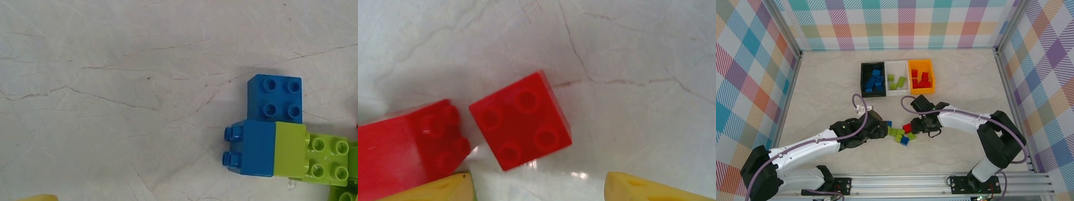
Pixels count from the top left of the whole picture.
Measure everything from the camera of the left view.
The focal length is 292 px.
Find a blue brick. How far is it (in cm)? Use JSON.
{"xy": [276, 98], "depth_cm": 18.7}
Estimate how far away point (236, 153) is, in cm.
17.3
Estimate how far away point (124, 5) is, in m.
0.202
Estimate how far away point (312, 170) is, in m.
0.178
